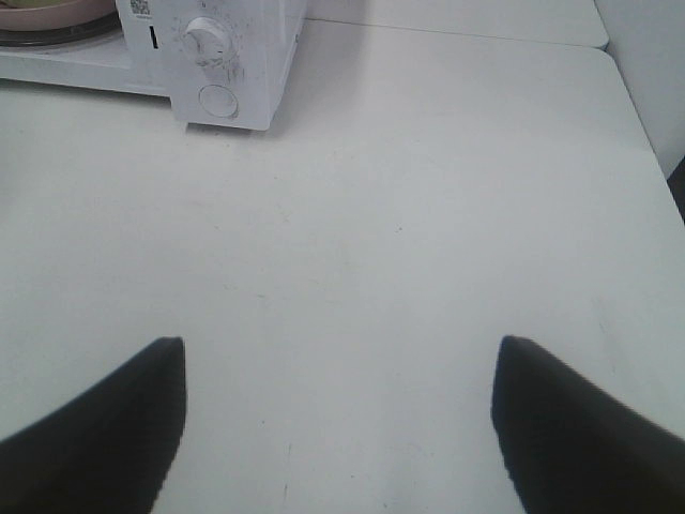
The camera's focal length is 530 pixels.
Depth check: which is nearer the camera, pixel <55, 331> or pixel <43, 106>?
A: pixel <55, 331>
B: pixel <43, 106>
A

Estimate how far from the lens pixel <452, 88> is.
A: 61.2 cm
B: 26.1 cm
C: 40.0 cm
D: 93.6 cm
A

I'm trying to tell which is farther from the camera, pixel <239, 327> or pixel <362, 29>.
A: pixel <362, 29>
B: pixel <239, 327>
A

Estimate the camera's range to pixel <260, 152>.
A: 78.8 cm
B: 52.4 cm
B

Can you tell how far pixel <343, 493> is from the camera?
A: 33.0 cm
B: 59.7 cm
A

